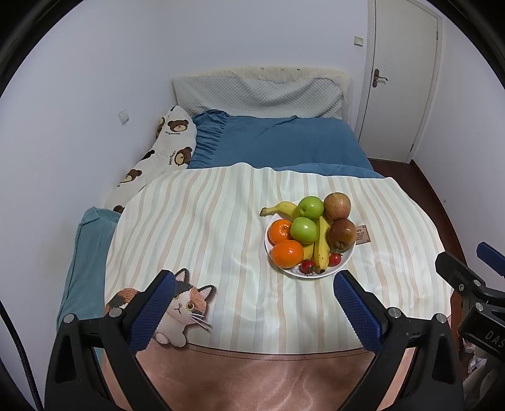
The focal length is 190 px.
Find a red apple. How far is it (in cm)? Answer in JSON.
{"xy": [337, 205], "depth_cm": 37.3}
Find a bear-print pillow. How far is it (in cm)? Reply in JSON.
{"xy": [170, 142], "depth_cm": 115.9}
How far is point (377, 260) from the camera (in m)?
0.333
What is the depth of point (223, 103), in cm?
144.8
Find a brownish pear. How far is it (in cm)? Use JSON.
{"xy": [342, 234], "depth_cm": 34.6}
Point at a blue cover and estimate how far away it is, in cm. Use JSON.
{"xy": [278, 145], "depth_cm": 118.7}
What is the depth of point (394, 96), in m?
1.213
